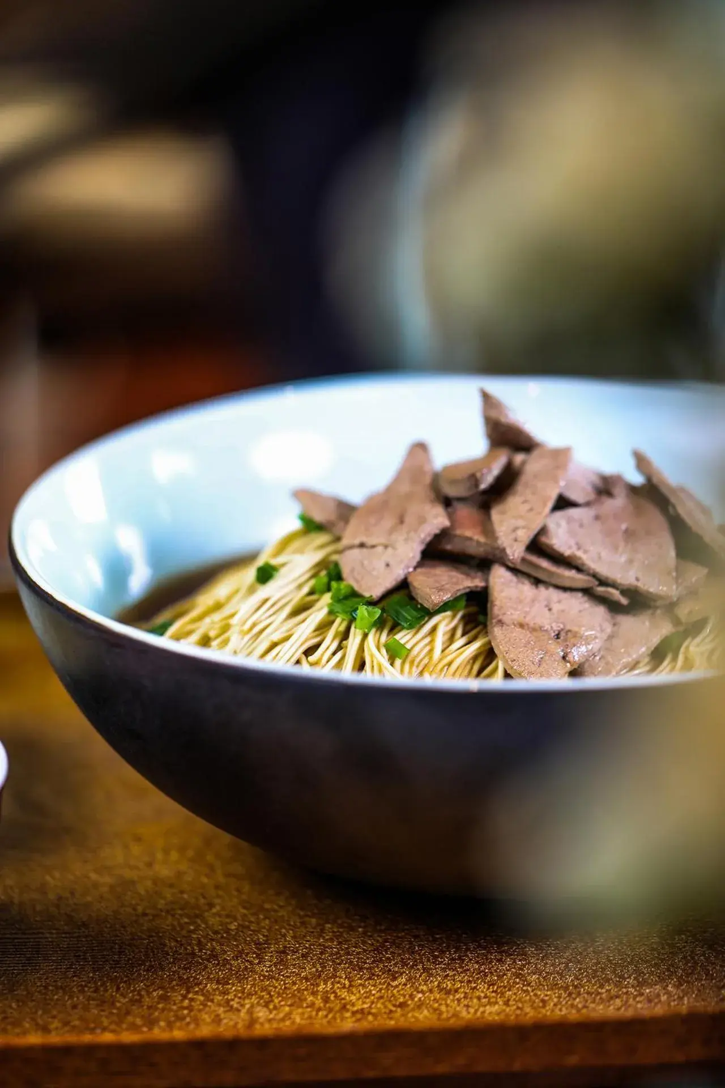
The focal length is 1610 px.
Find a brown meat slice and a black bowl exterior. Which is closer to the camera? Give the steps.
Brown meat slice: pixel (392, 528), depth ≈ 50.1 cm
Black bowl exterior: pixel (332, 749), depth ≈ 39.1 cm
Compare the depths: 39.1 < 50.1
Answer: black bowl exterior
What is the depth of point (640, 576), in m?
0.48
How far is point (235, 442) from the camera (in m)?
0.63
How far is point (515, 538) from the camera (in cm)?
48.1
